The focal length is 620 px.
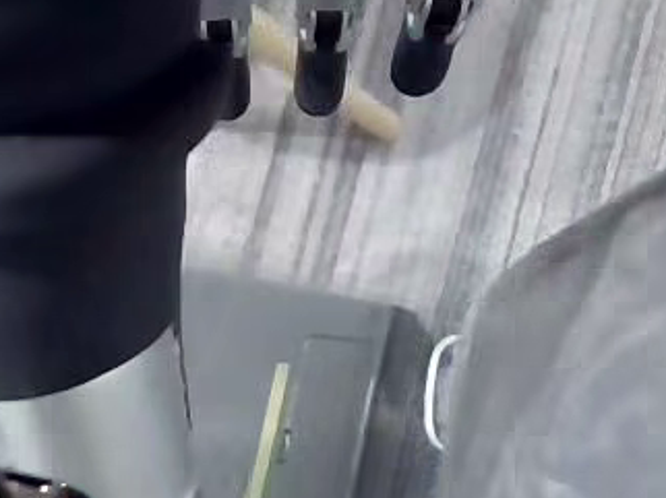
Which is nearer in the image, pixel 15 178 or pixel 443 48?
pixel 15 178

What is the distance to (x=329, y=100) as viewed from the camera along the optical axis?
0.198 m

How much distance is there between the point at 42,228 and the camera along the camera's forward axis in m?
0.045

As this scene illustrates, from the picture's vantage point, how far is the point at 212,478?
35.2cm

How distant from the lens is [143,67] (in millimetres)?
46

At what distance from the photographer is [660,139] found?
43.3 cm

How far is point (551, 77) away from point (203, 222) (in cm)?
34.6

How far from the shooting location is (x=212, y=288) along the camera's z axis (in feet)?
1.083

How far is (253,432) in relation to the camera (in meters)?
0.376

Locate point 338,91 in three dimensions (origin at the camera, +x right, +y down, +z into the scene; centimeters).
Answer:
(0.1, -4.9, 19.5)

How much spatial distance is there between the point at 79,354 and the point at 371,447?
48.0 centimetres

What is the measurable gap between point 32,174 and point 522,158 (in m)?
0.467

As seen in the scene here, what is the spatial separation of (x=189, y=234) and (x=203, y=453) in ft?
1.125

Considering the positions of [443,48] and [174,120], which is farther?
[443,48]

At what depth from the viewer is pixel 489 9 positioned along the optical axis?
513 millimetres

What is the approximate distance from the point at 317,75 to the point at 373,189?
358 mm

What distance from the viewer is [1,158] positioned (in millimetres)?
43

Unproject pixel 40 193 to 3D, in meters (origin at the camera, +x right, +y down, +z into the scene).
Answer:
(-0.022, -0.004, 0.044)

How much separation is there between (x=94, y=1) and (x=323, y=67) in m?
0.144

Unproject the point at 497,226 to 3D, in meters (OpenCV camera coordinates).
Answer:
(0.117, -0.017, 0.480)
